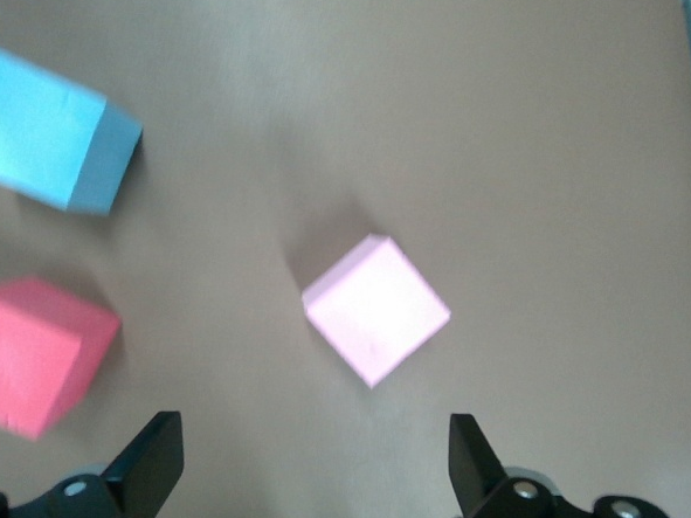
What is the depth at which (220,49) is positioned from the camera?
0.297 metres

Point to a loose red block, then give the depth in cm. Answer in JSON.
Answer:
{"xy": [33, 353], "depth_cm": 24.0}

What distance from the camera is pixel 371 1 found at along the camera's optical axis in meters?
0.307

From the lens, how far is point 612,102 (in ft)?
1.103

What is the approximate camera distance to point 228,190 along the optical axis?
0.997 feet

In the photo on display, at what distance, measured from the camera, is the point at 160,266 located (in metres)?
0.301

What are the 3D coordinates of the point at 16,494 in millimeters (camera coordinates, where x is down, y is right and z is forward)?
(159, -222, 300)

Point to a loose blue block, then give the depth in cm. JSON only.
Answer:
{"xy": [47, 146], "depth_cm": 23.3}

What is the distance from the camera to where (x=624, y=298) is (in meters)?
0.349

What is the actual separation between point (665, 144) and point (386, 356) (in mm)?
275

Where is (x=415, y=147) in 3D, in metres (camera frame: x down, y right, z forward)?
(-0.078, 0.049, 0.319)

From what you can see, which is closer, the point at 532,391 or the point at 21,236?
the point at 21,236

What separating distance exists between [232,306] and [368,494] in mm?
173

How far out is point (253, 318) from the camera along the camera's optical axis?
12.29 inches

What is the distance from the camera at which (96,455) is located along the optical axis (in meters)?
0.305

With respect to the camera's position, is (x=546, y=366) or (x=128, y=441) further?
(x=546, y=366)

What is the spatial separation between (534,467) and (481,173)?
0.231 metres

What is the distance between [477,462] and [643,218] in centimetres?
31.1
